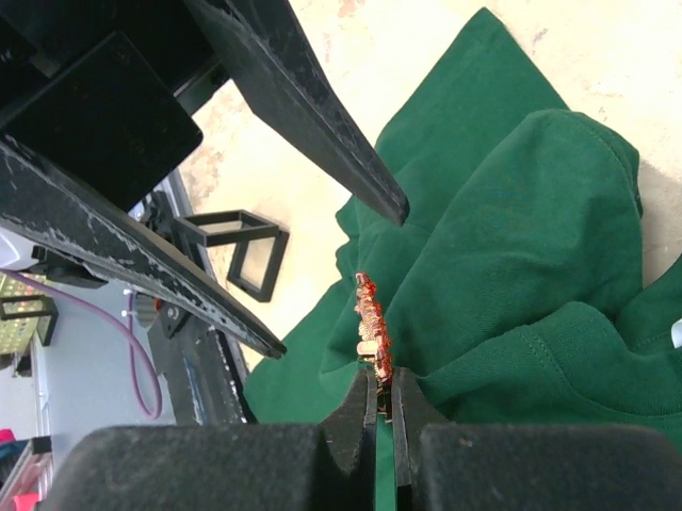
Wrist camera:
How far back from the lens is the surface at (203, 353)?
51.2 centimetres
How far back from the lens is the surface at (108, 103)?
14.0 centimetres
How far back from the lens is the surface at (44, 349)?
93.7 centimetres
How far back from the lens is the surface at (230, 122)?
54.9 centimetres
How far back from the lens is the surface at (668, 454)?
3.0 centimetres
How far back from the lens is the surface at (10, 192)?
10.7 centimetres
